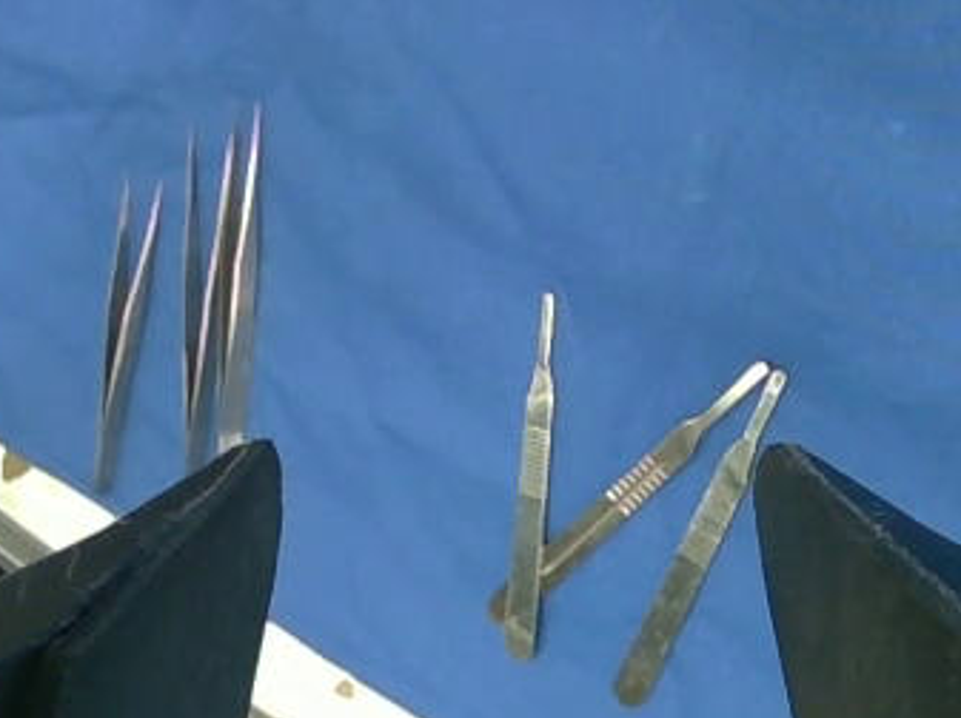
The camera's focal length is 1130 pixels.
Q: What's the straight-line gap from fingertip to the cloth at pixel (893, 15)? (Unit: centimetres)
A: It's 16.8cm.
